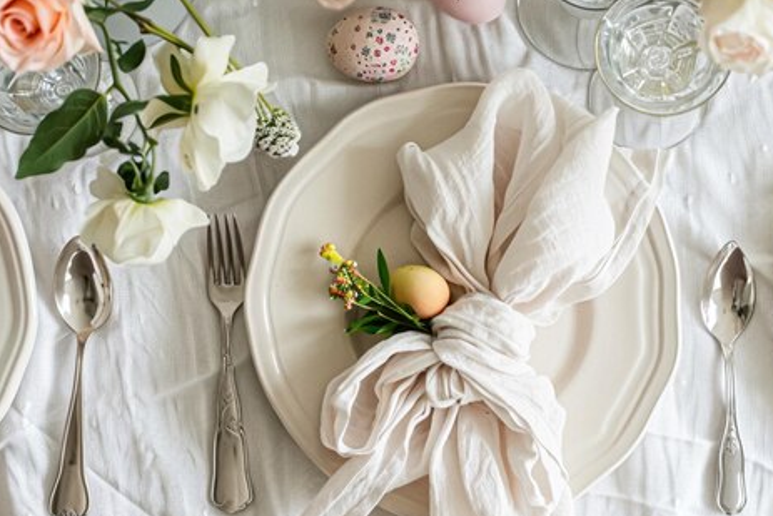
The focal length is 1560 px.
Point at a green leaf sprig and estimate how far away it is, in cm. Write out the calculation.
Position in the image: (369, 298)
Endpoints: (319, 251), (429, 331)
Size in the image = √((429 - 319)² + (331 - 251)²) = 136 px
True size ≈ 8.2 cm
Distance from the camera = focal length · true size / size in the image = 1560 · 8.2 / 136 = 94.1 cm
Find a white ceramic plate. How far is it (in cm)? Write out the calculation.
Position in the image: (373, 217)
Endpoints: (262, 221), (666, 381)
Size in the image = √((666 - 262)² + (381 - 221)²) = 435 px
True size ≈ 27.1 cm
Distance from the camera = focal length · true size / size in the image = 1560 · 27.1 / 435 = 97.2 cm
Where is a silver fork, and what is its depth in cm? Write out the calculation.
Position in the image: (227, 393)
Endpoints: (227, 216), (231, 510)
Size in the image = √((231 - 227)² + (510 - 216)²) = 294 px
True size ≈ 18.2 cm
Distance from the camera = focal length · true size / size in the image = 1560 · 18.2 / 294 = 96.6 cm
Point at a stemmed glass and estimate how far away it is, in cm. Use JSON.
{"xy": [653, 67], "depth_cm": 97.3}
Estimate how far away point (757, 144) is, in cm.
101.5
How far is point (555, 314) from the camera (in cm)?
96.5
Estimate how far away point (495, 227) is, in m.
0.95
